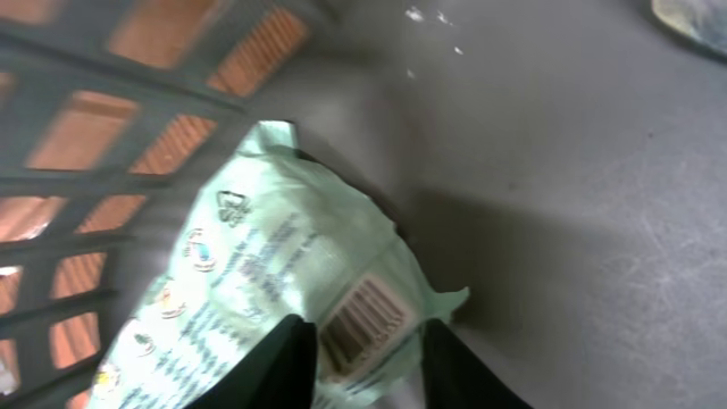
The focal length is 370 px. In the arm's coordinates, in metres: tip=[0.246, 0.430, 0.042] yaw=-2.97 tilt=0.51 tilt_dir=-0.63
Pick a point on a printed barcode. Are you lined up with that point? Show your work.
Printed barcode: pixel (367, 324)
Spot straight below the gripper: (361, 336)
Offset right in the image ≈ 0.004 m
Offset up in the image ≈ 0.006 m
Image right, in the arm's axes = (cos(yaw), sin(yaw)) = (cos(-2.97), sin(-2.97)) = (-0.985, -0.171)
Image up, in the arm's axes = (-sin(yaw), cos(yaw)) = (0.171, -0.985)
Move = offset right × image right + offset up × image up = 0.004 × (-0.985, -0.171) + 0.006 × (0.171, -0.985) = (-0.003, -0.007) m
New position = tip + move = (0.246, 0.430) + (-0.003, -0.007) = (0.243, 0.423) m
Length of the move = √((-0.003)² + (-0.007)²) = 0.008 m
Lined up (within 0.02 m)? 0.008 < 0.02, so yes
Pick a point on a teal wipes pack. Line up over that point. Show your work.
Teal wipes pack: pixel (291, 249)
Spot straight below the gripper: (361, 336)
Offset right in the image ≈ -0.016 m
Offset up in the image ≈ 0.023 m
Image right, in the arm's axes = (cos(yaw), sin(yaw)) = (cos(-2.97), sin(-2.97)) = (-0.985, -0.171)
Image up, in the arm's axes = (-sin(yaw), cos(yaw)) = (0.171, -0.985)
Move = offset right × image right + offset up × image up = -0.016 × (-0.985, -0.171) + 0.023 × (0.171, -0.985) = (0.020, -0.020) m
New position = tip + move = (0.246, 0.430) + (0.020, -0.020) = (0.266, 0.410) m
Length of the move = √(0.020² + (-0.020)²) = 0.028 m
Lined up to begin with (within 0.02 m)? 0.028 ≥ 0.02, so no
